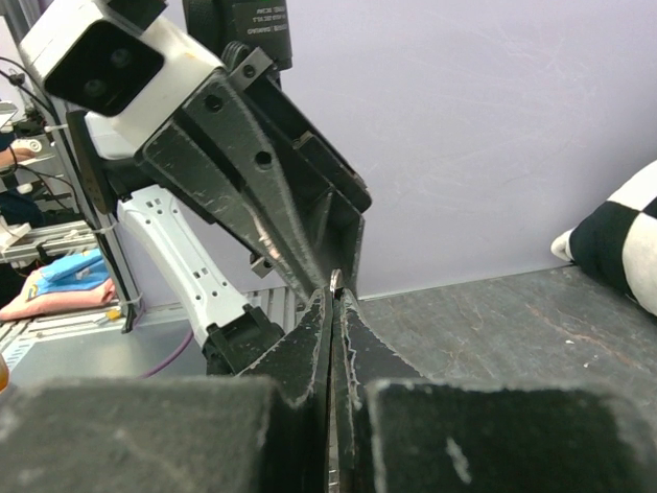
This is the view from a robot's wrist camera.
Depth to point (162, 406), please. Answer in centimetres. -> 3.3 centimeters
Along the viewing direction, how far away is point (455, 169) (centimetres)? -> 77.2 centimeters
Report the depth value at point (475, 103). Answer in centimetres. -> 72.4 centimeters
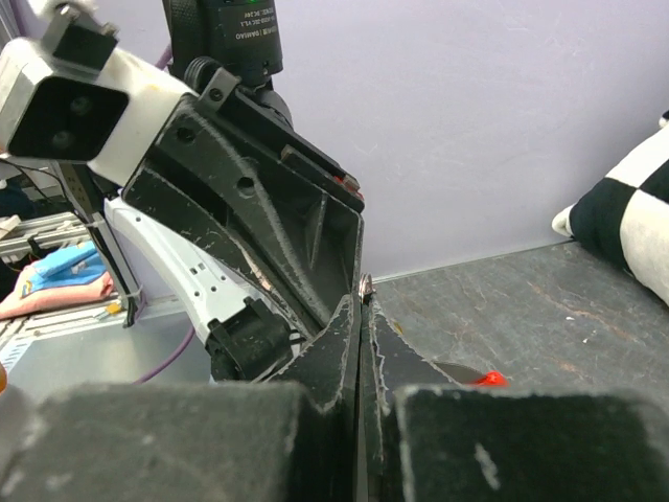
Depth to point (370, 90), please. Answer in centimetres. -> 70.1 centimeters
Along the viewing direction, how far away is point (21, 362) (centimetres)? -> 76.0 centimeters
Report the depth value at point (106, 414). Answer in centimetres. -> 3.3 centimeters
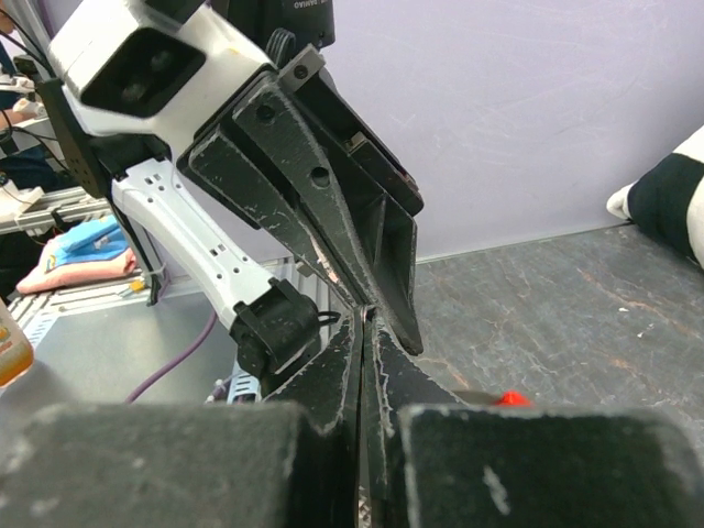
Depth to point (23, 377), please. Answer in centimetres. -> 69.6 centimeters
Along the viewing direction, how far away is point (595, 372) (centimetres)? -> 52.2 centimeters
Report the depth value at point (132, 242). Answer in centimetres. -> 78.3 centimeters
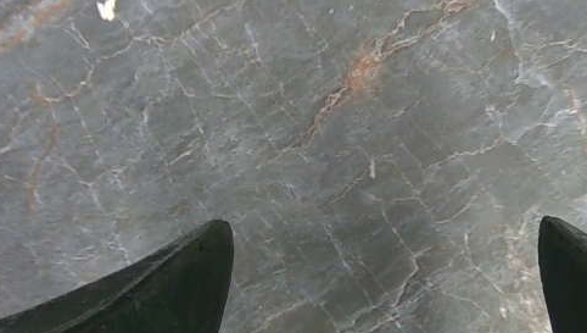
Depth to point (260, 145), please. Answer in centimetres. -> 19.7 centimeters
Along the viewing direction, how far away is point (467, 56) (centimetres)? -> 19.6 centimeters
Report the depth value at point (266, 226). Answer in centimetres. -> 19.3 centimeters
